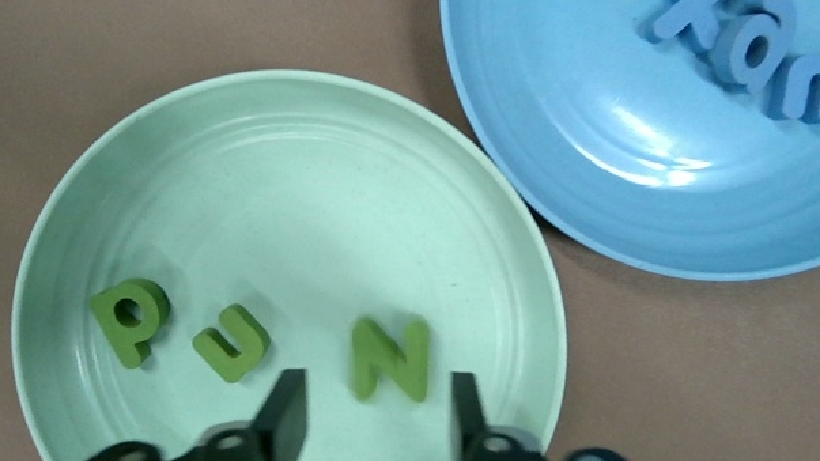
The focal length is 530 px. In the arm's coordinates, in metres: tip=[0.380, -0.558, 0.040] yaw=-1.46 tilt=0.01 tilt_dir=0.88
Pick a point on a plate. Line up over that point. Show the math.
Plate: pixel (53, 237)
Where the gripper would land: (384, 375)
Gap right in the picture ≈ -0.116 m
Gap up in the picture ≈ 0.055 m
Picture right, in the arm's axes = (cos(yaw), sin(yaw)) = (cos(-1.46), sin(-1.46)) = (0.111, -0.994)
Picture up, in the arm's axes = (-sin(yaw), cos(yaw)) = (0.994, 0.111)
Move = gap right × picture right + gap up × picture up = -0.116 × (0.111, -0.994) + 0.055 × (0.994, 0.111) = (0.042, 0.121) m
Target = tip + move = (0.380, -0.558) + (0.042, 0.121) = (0.422, -0.437) m
Distance to move = √(0.042² + 0.121²) = 0.128 m
Already lined up (within 0.02 m)? 0.128 ≥ 0.02, so no
